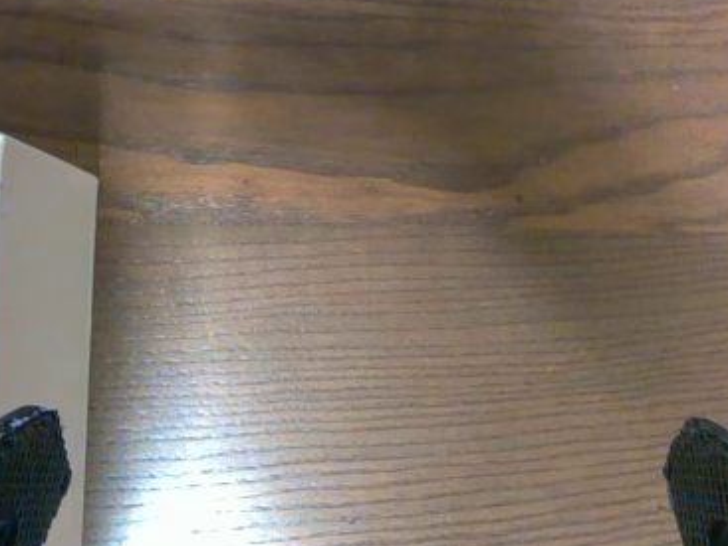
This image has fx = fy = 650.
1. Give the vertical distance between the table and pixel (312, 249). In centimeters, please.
0.0
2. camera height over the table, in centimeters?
23.3
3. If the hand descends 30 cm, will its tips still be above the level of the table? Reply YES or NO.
NO
